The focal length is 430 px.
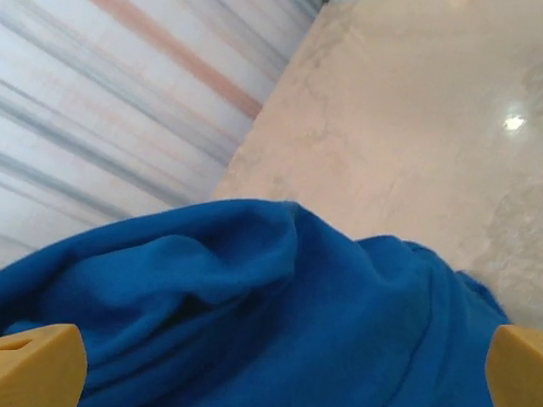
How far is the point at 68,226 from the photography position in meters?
0.73

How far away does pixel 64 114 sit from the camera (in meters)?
0.68

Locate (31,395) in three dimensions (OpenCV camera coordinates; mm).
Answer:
(-43, 34, 79)

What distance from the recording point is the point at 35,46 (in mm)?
637

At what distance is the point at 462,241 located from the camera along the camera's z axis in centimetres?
38.6

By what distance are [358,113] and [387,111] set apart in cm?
4.9

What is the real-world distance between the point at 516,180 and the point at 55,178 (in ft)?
2.14

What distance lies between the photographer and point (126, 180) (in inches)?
29.83

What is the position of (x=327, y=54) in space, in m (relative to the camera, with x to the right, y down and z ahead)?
(0.092, -0.245, 0.697)

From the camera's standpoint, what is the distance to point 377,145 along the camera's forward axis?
0.52 m

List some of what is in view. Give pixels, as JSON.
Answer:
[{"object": "blue cloth", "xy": [262, 346]}]

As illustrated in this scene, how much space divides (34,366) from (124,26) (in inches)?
27.99

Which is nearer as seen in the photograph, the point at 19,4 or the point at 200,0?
the point at 19,4

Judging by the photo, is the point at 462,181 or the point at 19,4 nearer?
the point at 462,181

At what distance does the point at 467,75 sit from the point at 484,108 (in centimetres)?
5.6

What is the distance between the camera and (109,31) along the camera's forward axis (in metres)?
0.68

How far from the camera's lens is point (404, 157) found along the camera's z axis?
481 millimetres

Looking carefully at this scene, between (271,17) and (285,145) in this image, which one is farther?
(271,17)
